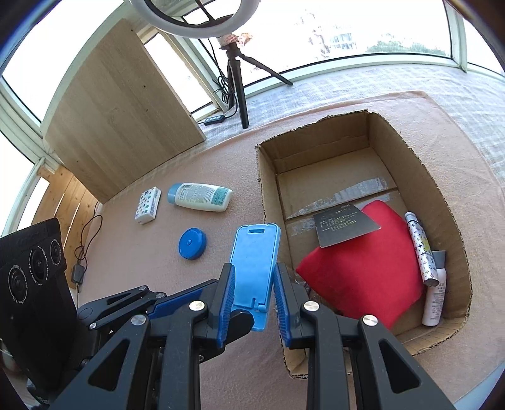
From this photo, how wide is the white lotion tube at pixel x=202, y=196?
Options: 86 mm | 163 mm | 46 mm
46 mm
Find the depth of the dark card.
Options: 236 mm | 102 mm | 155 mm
155 mm
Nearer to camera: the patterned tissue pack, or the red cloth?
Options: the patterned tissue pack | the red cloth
the red cloth
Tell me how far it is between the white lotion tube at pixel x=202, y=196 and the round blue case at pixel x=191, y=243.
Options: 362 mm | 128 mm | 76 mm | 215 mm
76 mm
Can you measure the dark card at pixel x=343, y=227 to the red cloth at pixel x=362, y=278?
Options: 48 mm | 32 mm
48 mm
